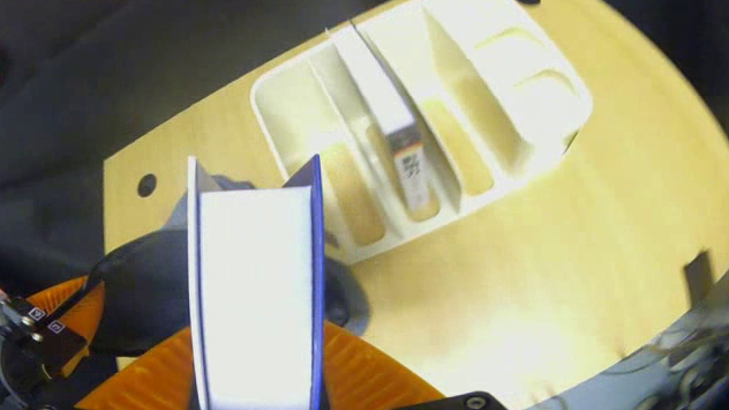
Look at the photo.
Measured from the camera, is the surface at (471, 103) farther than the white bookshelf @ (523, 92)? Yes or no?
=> Yes
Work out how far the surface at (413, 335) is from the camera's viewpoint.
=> Estimated at 45.6 cm.
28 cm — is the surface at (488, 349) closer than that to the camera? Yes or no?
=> No
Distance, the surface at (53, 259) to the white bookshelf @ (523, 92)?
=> About 130.6 cm apart.
